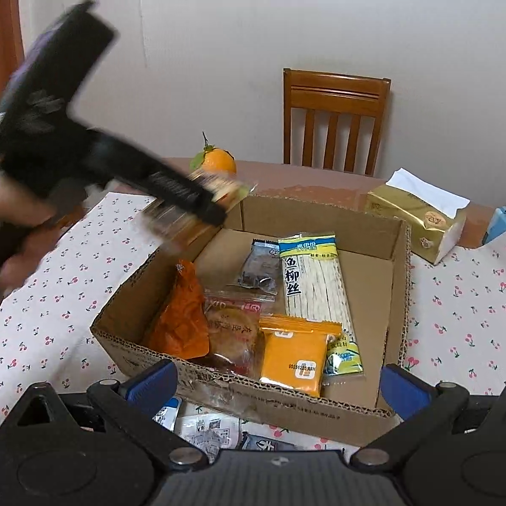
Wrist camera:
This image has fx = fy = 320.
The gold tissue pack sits 37.0 cm from the camera.
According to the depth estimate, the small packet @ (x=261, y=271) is 34.7 cm from the camera.
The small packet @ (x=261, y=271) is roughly 4.3 cm across.
